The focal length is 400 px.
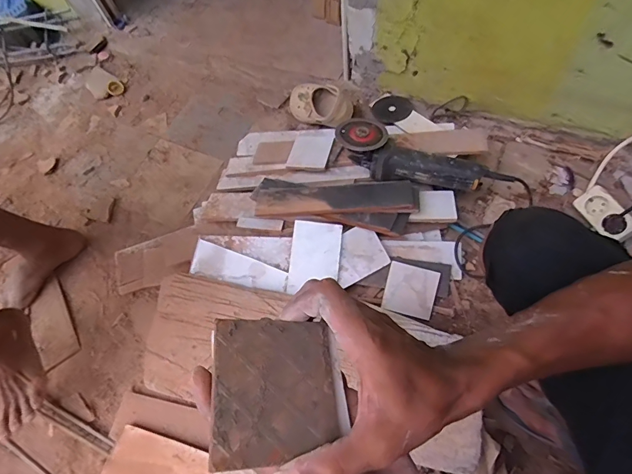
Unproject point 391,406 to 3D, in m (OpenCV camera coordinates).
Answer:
(0.048, 0.106, 0.248)

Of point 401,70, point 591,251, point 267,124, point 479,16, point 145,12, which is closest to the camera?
point 591,251

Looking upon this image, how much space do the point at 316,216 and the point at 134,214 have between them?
446 millimetres

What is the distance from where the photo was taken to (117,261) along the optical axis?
858 millimetres

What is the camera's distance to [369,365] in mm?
251

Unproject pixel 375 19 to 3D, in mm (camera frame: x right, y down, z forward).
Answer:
(120, -436, 798)

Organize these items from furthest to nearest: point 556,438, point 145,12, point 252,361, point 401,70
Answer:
1. point 145,12
2. point 401,70
3. point 556,438
4. point 252,361

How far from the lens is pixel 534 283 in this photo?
378 mm

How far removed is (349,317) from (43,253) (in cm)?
80.0

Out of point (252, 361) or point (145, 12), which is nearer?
point (252, 361)

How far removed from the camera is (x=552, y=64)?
2.371ft

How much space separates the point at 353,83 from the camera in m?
0.97

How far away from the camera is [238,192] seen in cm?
85.0

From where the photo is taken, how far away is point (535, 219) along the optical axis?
403 mm

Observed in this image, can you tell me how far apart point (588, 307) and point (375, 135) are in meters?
0.52

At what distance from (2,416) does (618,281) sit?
856 millimetres

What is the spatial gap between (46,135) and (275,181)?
2.230 ft

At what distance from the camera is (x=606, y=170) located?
802mm

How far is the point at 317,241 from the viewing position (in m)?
0.72

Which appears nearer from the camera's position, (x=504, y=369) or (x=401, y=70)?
(x=504, y=369)

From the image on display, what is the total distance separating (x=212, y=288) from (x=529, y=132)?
741 mm

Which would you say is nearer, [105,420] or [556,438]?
[556,438]

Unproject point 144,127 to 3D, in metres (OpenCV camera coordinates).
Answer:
(-0.440, -0.282, 1.040)
